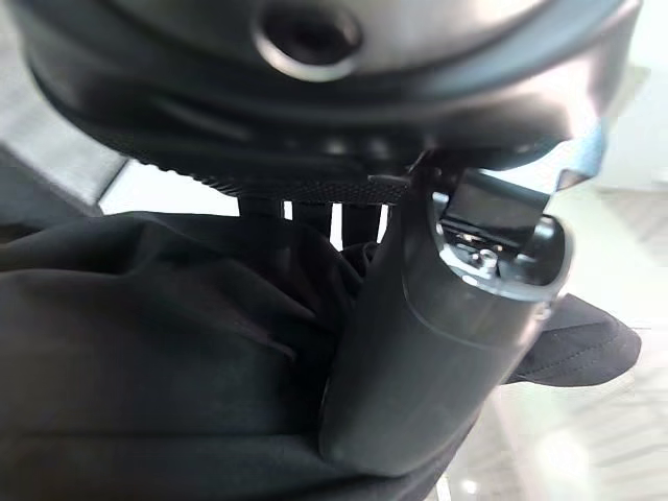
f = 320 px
Estimate the camera's range to the spot at pixel [317, 458]. Answer in a sentence.
Looking through the camera, the spot at pixel [317, 458] is about 7.6 cm away.
Need the camera-distance difference: the spot at pixel [9, 333] minus the spot at pixel [101, 126]. Answer in a sentence.
Seen from the camera, the spot at pixel [9, 333] lies further off than the spot at pixel [101, 126] by about 2.7 cm.
How far are the spot at pixel [101, 126] and the spot at pixel [9, 333] from each other? Answer in a sentence.
The distance separating the spot at pixel [101, 126] and the spot at pixel [9, 333] is roughly 6.8 cm.
What's the distance to the spot at pixel [394, 327] from the camera position? Answer in a sentence.
The estimated depth of the spot at pixel [394, 327] from the camera is 6.6 cm.
